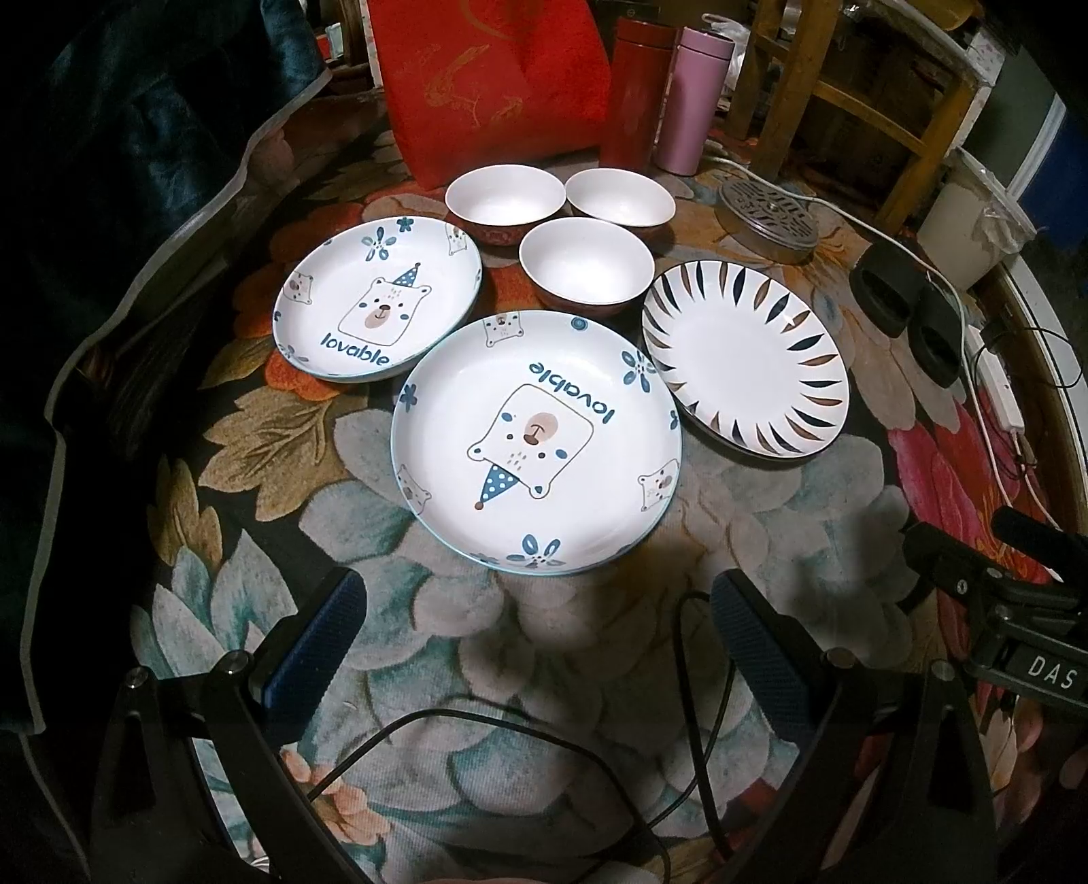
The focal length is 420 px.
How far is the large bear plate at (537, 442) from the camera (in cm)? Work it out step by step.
Real size ≈ 18.4 cm
Edges: (392, 425), (680, 460)
Apparent size = sqrt((680 - 392)^2 + (460 - 425)^2) = 290 px
Distance from the camera = focal length * real size / apparent size = 420 * 18.4 / 290 = 26.6 cm
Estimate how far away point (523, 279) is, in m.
0.35
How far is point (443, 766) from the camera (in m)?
0.21
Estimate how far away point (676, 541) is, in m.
0.27
